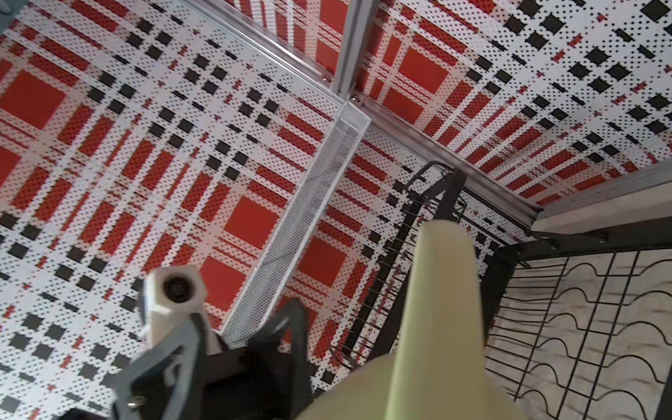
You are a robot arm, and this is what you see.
I'd like the distance from the camera to the point at (298, 341). Report lengths in cm. Number only.
Answer:
25.6
I'd like the distance from the camera to the point at (157, 284). Report lengths in cm. Number only.
Answer:
29.9
I'd like the distance from the camera to the point at (226, 131). Report lengths in cm. Number only.
Answer:
78.3
I'd like the distance from the camera to the point at (407, 183). Report lengths in cm. Number only.
Answer:
77.5
I'd like the distance from the camera to the point at (270, 0). Report lengths in cm. Number only.
Answer:
70.5
